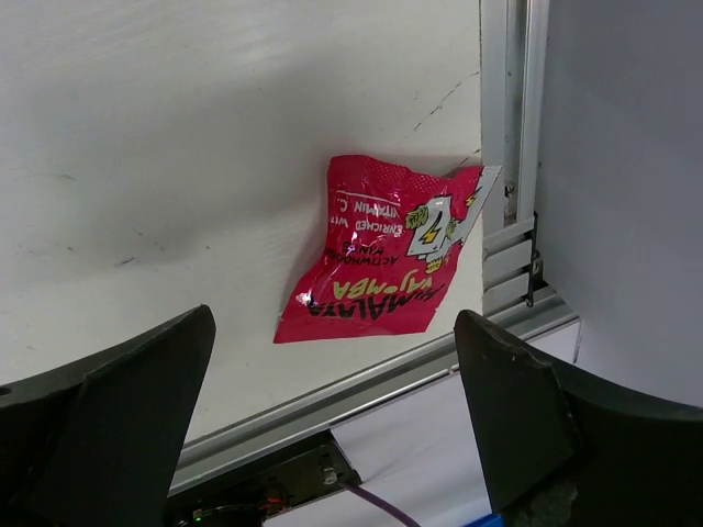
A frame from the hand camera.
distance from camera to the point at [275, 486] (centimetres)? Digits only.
31.4
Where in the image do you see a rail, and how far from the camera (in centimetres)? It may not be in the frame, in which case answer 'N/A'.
[505, 165], 19.9 centimeters
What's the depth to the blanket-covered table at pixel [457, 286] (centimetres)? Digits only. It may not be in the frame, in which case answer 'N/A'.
N/A
